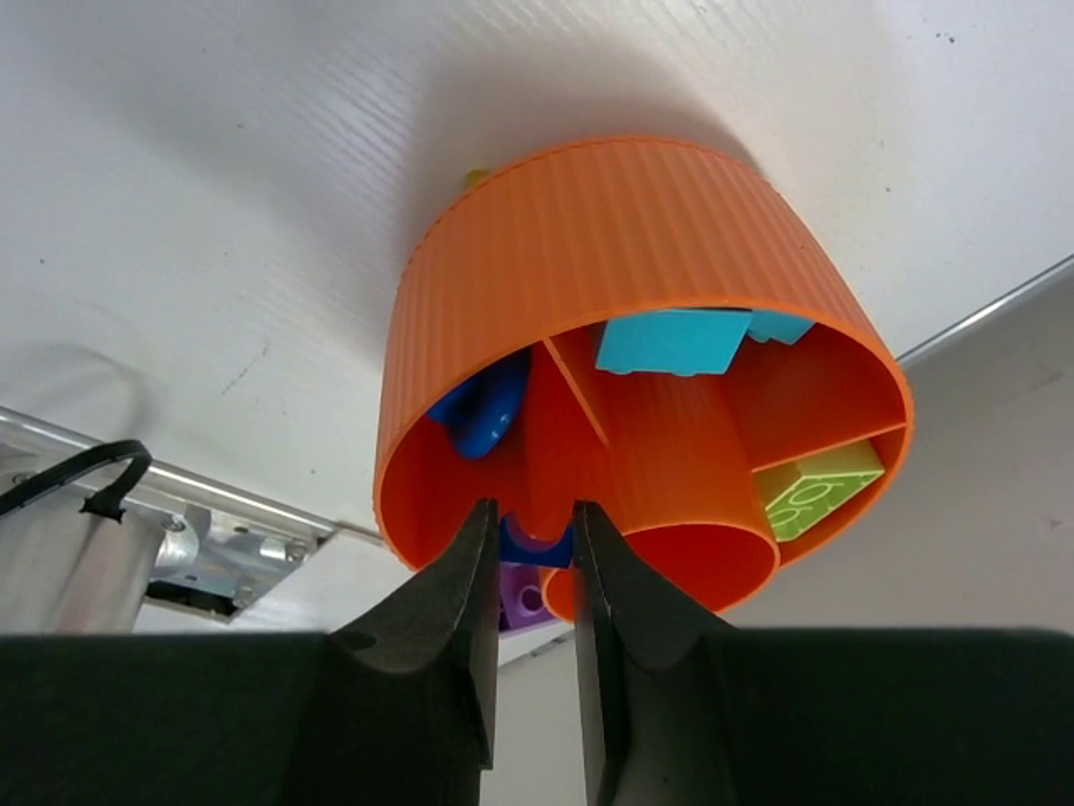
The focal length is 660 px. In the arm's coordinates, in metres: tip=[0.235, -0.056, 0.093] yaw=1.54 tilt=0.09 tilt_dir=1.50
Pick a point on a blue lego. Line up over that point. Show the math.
Blue lego: pixel (487, 412)
Going straight down, the gripper lands at: (536, 507)
Offset right in the image ≈ -0.011 m
Offset up in the image ≈ -0.026 m (measured in the arm's xy plane; from this camera angle, the point appears above the landing spot)
Image right, in the arm's axes = (cos(yaw), sin(yaw)) = (cos(1.54), sin(1.54)) = (0.031, 1.000)
Image up, in the arm's axes = (-sin(yaw), cos(yaw)) = (-1.000, 0.031)
Move = offset right * image right + offset up * image up = -0.011 * (0.031, 1.000) + (-0.026) * (-1.000, 0.031) = (0.026, -0.012) m
Target = tip + move = (0.235, -0.056) + (0.026, -0.012) = (0.261, -0.068) m
Length of the move = sqrt(0.026^2 + (-0.012)^2) = 0.029 m
Lined up to begin with (within 0.02 m)? 0.029 >= 0.02, so no
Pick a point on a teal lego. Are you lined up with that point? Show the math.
Teal lego: pixel (672, 341)
Going straight down, the gripper lands at: (536, 507)
Offset right in the image ≈ 0.032 m
Offset up in the image ≈ 0.027 m
Image right, in the arm's axes = (cos(yaw), sin(yaw)) = (cos(1.54), sin(1.54)) = (0.031, 1.000)
Image up, in the arm's axes = (-sin(yaw), cos(yaw)) = (-1.000, 0.031)
Move = offset right * image right + offset up * image up = 0.032 * (0.031, 1.000) + 0.027 * (-1.000, 0.031) = (-0.026, 0.033) m
Target = tip + move = (0.235, -0.056) + (-0.026, 0.033) = (0.209, -0.023) m
Length of the move = sqrt((-0.026)^2 + 0.033^2) = 0.042 m
Lined up (within 0.02 m)? 0.042 >= 0.02, so no
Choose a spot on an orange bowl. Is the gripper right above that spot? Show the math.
Orange bowl: pixel (571, 252)
Going straight down, the gripper lands at: (536, 507)
Offset right in the image ≈ 0.012 m
Offset up in the image ≈ 0.039 m
Image right, in the arm's axes = (cos(yaw), sin(yaw)) = (cos(1.54), sin(1.54)) = (0.031, 1.000)
Image up, in the arm's axes = (-sin(yaw), cos(yaw)) = (-1.000, 0.031)
Move = offset right * image right + offset up * image up = 0.012 * (0.031, 1.000) + 0.039 * (-1.000, 0.031) = (-0.039, 0.013) m
Target = tip + move = (0.235, -0.056) + (-0.039, 0.013) = (0.196, -0.043) m
Length of the move = sqrt((-0.039)^2 + 0.013^2) = 0.041 m
Lined up (within 0.02 m)? 0.041 >= 0.02, so no
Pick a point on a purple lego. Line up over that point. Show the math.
Purple lego: pixel (524, 596)
Going straight down, the gripper lands at: (536, 507)
Offset right in the image ≈ -0.004 m
Offset up in the image ≈ -0.069 m
Image right, in the arm's axes = (cos(yaw), sin(yaw)) = (cos(1.54), sin(1.54)) = (0.031, 1.000)
Image up, in the arm's axes = (-sin(yaw), cos(yaw)) = (-1.000, 0.031)
Move = offset right * image right + offset up * image up = -0.004 * (0.031, 1.000) + (-0.069) * (-1.000, 0.031) = (0.069, -0.006) m
Target = tip + move = (0.235, -0.056) + (0.069, -0.006) = (0.304, -0.062) m
Length of the move = sqrt(0.069^2 + (-0.006)^2) = 0.069 m
Lined up to begin with (within 0.02 m)? 0.069 >= 0.02, so no
